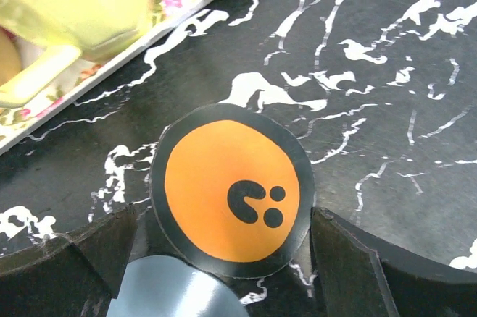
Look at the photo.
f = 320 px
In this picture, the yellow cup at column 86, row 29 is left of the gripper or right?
left
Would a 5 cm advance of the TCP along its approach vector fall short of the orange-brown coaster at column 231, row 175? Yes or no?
no
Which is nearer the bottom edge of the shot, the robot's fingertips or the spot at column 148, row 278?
the spot at column 148, row 278
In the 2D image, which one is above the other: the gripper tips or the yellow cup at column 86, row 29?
the yellow cup at column 86, row 29
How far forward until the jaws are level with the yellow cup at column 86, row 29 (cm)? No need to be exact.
~6 cm
